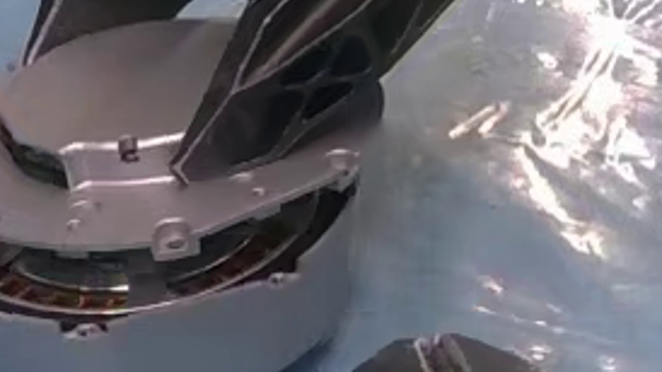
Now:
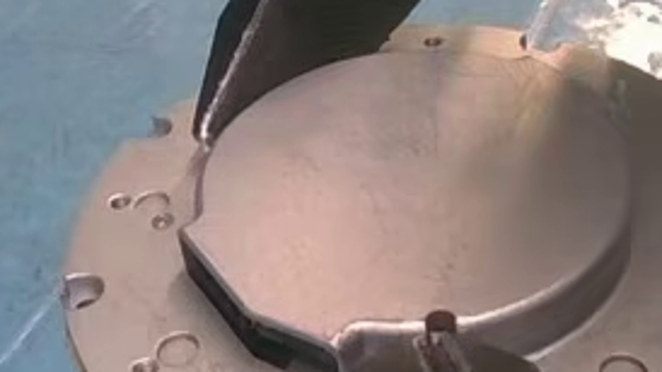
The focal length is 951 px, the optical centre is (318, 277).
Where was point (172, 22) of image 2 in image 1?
hidden
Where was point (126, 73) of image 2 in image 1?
hidden
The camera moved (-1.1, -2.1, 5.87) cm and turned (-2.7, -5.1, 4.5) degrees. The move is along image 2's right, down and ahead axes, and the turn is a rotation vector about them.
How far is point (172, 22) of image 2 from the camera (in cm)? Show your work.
Match in image 1: hidden, so can't triangulate
Depth by eye ≈ 24.5 cm
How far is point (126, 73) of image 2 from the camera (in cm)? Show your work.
Match in image 1: hidden, so can't triangulate
Depth by eye ≈ 22.9 cm
